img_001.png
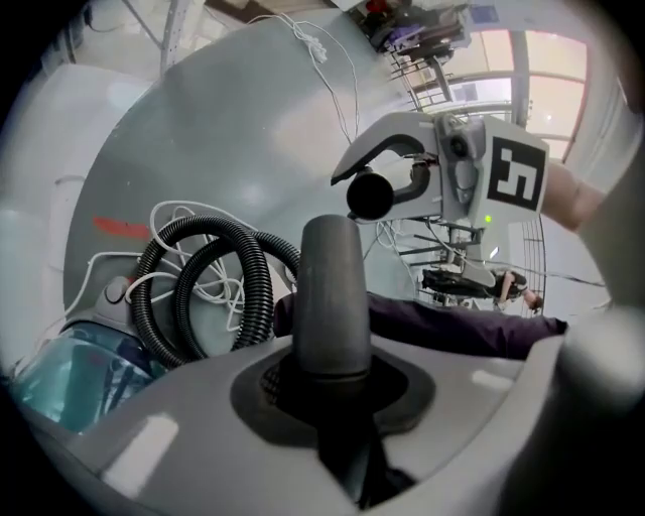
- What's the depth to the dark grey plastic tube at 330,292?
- 0.082 m
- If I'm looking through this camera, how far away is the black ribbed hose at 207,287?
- 0.312 m
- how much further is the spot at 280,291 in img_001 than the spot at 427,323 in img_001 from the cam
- 0.182 m
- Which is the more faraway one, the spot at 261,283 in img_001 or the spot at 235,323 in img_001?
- the spot at 235,323 in img_001
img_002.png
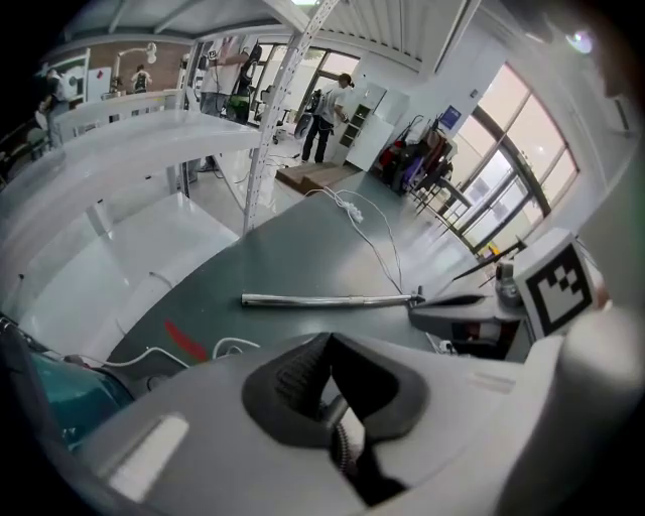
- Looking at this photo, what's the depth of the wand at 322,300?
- 0.549 m
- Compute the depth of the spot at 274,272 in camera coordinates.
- 0.539 m
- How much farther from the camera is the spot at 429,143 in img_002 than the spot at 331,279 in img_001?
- 1.971 m
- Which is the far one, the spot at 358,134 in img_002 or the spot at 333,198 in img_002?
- the spot at 358,134 in img_002
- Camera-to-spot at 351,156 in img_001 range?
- 0.124 m
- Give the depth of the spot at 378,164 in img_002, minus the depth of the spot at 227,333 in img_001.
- 2.537 m
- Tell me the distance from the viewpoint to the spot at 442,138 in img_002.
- 2.025 m
